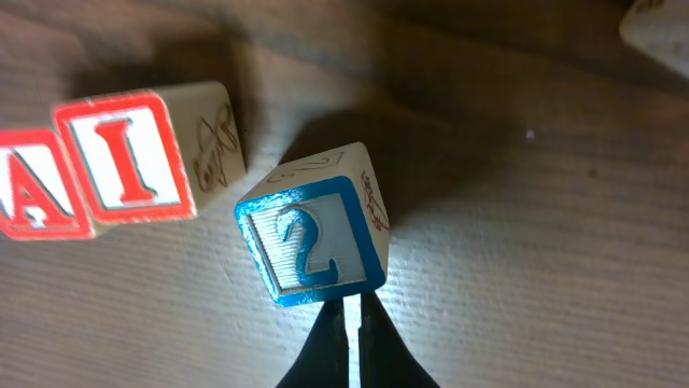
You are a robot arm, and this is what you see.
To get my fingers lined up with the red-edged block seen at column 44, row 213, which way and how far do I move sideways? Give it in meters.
Looks like 0.08 meters left.
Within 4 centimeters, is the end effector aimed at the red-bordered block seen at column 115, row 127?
no
